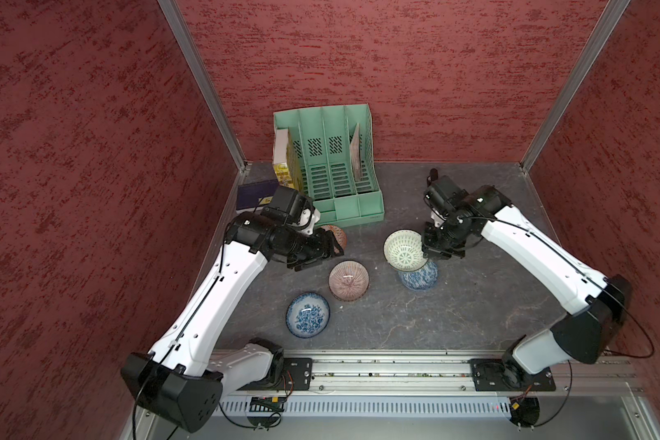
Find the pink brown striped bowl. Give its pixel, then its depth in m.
(348, 279), 0.889 m
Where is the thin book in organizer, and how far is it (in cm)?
(357, 161), 112.5 cm
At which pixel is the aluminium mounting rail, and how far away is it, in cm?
(336, 375), 76.7 cm
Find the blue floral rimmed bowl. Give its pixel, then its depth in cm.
(308, 314), 83.9 cm
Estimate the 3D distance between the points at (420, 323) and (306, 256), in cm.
42.2
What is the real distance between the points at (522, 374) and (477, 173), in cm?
73.8
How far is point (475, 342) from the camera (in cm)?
81.1
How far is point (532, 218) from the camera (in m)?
1.073
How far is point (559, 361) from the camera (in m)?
0.545
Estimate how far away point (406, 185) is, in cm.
116.3
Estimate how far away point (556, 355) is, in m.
0.541
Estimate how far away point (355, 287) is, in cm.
87.0
